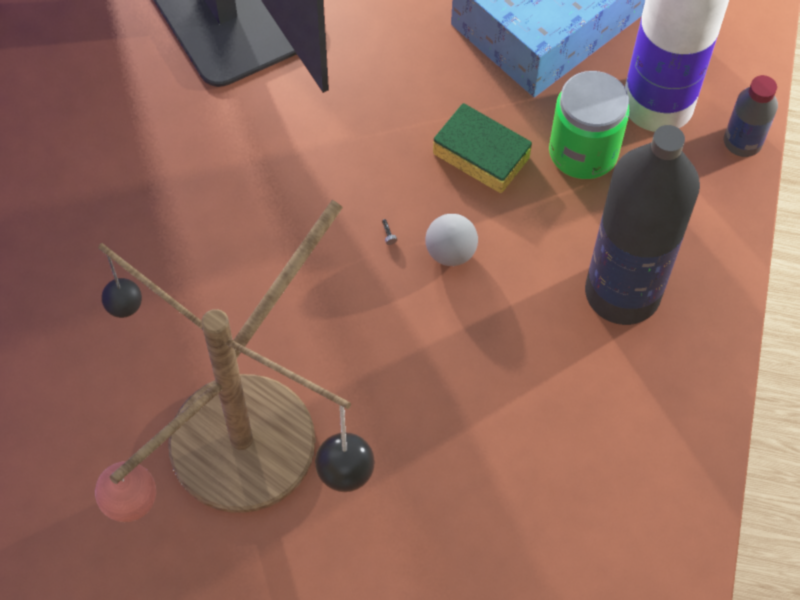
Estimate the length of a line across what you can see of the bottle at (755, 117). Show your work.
Real size ≈ 4.7 cm
Opposite edges: (733, 108), (771, 123)
Size in the image = sqrt((771 - 733)^2 + (123 - 108)^2) = 41 px
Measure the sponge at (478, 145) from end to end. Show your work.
Real size ≈ 10.5 cm
Opposite edges: (444, 125), (519, 169)
Size in the image = sqrt((519 - 444)^2 + (169 - 125)^2) = 87 px
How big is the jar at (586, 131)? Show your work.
Real size ≈ 12.9 cm
Opposite edges: (575, 177), (601, 72)
Size in the image = sqrt((601 - 575)^2 + (177 - 72)^2) = 108 px
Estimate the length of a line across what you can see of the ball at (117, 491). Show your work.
Real size ≈ 5.5 cm
Opposite edges: (95, 491), (155, 491)
Size in the image = 155 - 95 = 60 px
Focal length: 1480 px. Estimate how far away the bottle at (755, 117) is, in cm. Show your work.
Distance = focal length * real size / size in the image = 1480 * 4.7 / 41 = 169.7 cm
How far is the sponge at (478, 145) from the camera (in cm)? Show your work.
Distance = focal length * real size / size in the image = 1480 * 10.5 / 87 = 178.6 cm
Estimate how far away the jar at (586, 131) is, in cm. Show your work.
Distance = focal length * real size / size in the image = 1480 * 12.9 / 108 = 176.8 cm
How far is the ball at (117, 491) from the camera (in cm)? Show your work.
Distance = focal length * real size / size in the image = 1480 * 5.5 / 60 = 135.7 cm
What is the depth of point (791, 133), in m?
2.68
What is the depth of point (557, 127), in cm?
171.1
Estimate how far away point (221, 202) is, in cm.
174.6
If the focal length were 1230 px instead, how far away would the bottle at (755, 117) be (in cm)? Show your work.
Distance = focal length * real size / size in the image = 1230 * 4.7 / 41 = 141.0 cm
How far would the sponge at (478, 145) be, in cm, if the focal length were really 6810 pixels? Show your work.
Distance = focal length * real size / size in the image = 6810 * 10.5 / 87 = 821.9 cm
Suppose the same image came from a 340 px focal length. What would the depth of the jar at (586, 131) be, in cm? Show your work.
Distance = focal length * real size / size in the image = 340 * 12.9 / 108 = 40.6 cm
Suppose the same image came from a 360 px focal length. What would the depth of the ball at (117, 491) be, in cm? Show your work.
Distance = focal length * real size / size in the image = 360 * 5.5 / 60 = 33.0 cm
